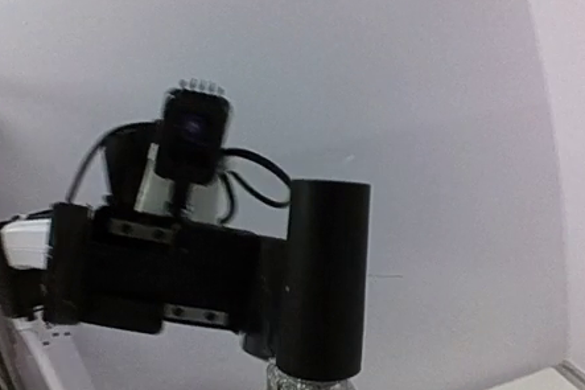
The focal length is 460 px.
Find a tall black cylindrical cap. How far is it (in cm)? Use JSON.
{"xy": [321, 307], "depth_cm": 7.7}
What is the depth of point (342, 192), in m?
0.08
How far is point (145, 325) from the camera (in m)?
0.24
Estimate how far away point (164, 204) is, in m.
0.25
